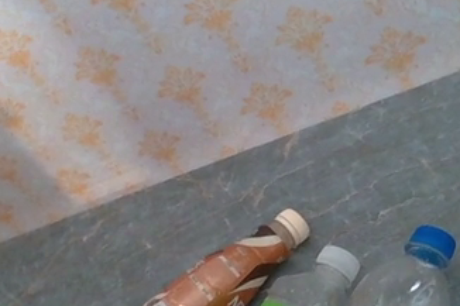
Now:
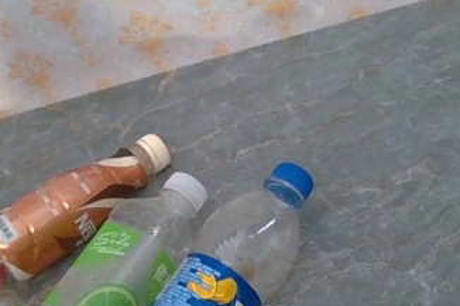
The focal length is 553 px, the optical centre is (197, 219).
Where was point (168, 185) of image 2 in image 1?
[320, 259]
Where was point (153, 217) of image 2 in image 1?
[312, 295]
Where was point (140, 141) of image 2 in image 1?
[279, 217]
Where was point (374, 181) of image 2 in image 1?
out of view
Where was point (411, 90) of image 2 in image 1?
out of view
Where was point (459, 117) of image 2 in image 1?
out of view
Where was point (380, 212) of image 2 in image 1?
out of view
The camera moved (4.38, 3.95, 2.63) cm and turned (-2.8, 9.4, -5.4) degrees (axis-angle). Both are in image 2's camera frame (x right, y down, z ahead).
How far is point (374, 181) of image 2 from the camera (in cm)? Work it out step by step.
In image 1: out of view, so can't triangulate
Depth ≈ 40.1 cm
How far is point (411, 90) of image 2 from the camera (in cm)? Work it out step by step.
In image 1: out of view, so can't triangulate
Depth ≈ 44.5 cm
